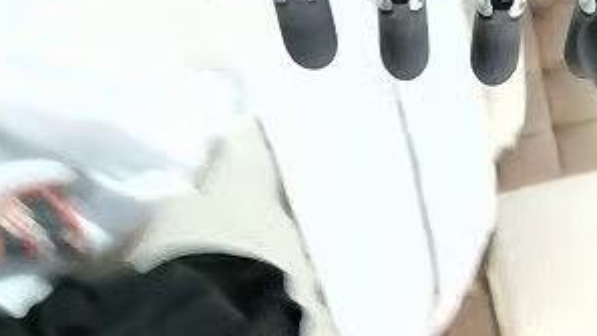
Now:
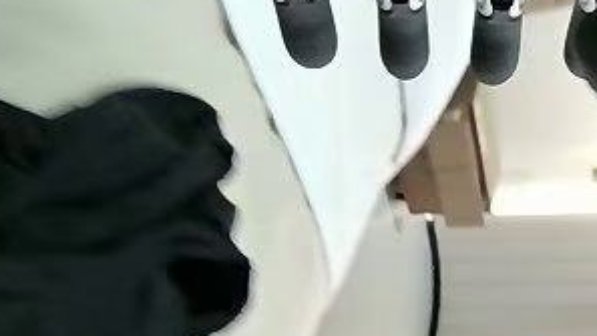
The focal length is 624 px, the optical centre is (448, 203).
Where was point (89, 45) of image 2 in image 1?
[143, 203]
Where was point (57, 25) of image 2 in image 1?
[112, 180]
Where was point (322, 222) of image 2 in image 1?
out of view
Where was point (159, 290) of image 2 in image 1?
out of view
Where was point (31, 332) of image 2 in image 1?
out of view
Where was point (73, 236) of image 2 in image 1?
out of view
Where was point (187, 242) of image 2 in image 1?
out of view
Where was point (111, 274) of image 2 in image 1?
out of view
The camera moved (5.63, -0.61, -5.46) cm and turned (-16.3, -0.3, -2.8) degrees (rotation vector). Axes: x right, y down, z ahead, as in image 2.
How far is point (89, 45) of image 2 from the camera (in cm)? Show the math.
Match in image 1: (143, 203)
Lens distortion: small
Corrected for the turn = (143, 203) rotated by (16.3, 0.3, 2.8) degrees = (138, 5)
Disparity in x = 138 − 89 = 49 px
Pixels from centre = 138 − 448 = -310 px
Depth = (focal length × move right − pixels from centre × move ahead) ÷ disparity = (624 × 5.63 − (-310) × (-5.46)) ÷ 49 = (3513.12 − 1692.6) ÷ 49 = 1820.52 ÷ 49 = 37.2 cm
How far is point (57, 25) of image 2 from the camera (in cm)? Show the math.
Match in image 1: (112, 180)
Lens distortion: small
Corrected for the turn = (112, 180) rotated by (16.3, 0.3, 2.8) degrees = (103, -22)
Disparity in y = -22 − 25 = -47 px
Pixels from centre = -22 − 203 = -225 px
Depth = (focal length × move down − pixels from centre × move ahead) ÷ disparity = (624 × (-0.61) − (-225) × (-5.46)) ÷ (-47) = (-380.64 − 1228.5) ÷ (-47) = -1609.14 ÷ (-47) = 34.2 cm
